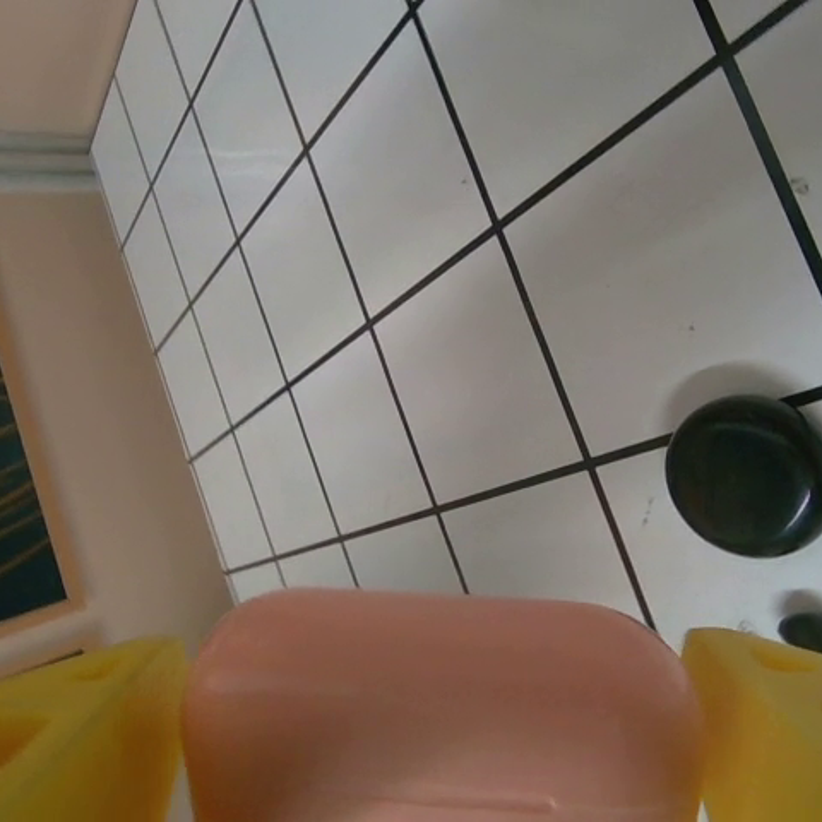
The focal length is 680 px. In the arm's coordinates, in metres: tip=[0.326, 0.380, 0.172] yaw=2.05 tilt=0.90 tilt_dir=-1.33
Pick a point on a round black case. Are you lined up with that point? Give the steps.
Round black case: at (752, 475)
Going straight down, the gripper lands at: (432, 667)
Gap right in the picture ≈ -0.020 m, after correcting for the viewing angle (in raw pixels, the point is right of the landing spot)
Gap up in the picture ≈ -0.013 m, after correcting for the viewing angle (in raw pixels, the point is above the landing spot)
Picture right, in the arm's axes = (cos(yaw), sin(yaw)) = (cos(2.05), sin(2.05)) = (-0.461, 0.887)
Picture up, in the arm's axes = (-sin(yaw), cos(yaw)) = (-0.887, -0.461)
Move = gap right × picture right + gap up × picture up = -0.020 × (-0.461, 0.887) + (-0.013) × (-0.887, -0.461) = (0.021, -0.012) m
Goal = tip + move = (0.326, 0.380) + (0.021, -0.012) = (0.347, 0.368) m
Length of the move = √(0.021² + (-0.012)²) = 0.024 m
Lined up (within 0.02 m)? 0.024 ≥ 0.02, so no
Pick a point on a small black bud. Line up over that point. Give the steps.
Small black bud: at (807, 629)
Going straight down, the gripper lands at: (432, 667)
Gap right in the picture ≈ -0.004 m
Gap up in the picture ≈ -0.062 m, after correcting for the viewing angle (in raw pixels, the point is above the landing spot)
Picture right, in the arm's axes = (cos(yaw), sin(yaw)) = (cos(2.05), sin(2.05)) = (-0.461, 0.887)
Picture up, in the arm's axes = (-sin(yaw), cos(yaw)) = (-0.887, -0.461)
Move = gap right × picture right + gap up × picture up = -0.004 × (-0.461, 0.887) + (-0.062) × (-0.887, -0.461) = (0.057, 0.025) m
Goal = tip + move = (0.326, 0.380) + (0.057, 0.025) = (0.383, 0.405) m
Length of the move = √(0.057² + 0.025²) = 0.062 m
Lined up to begin with (within 0.02 m)? 0.062 ≥ 0.02, so no
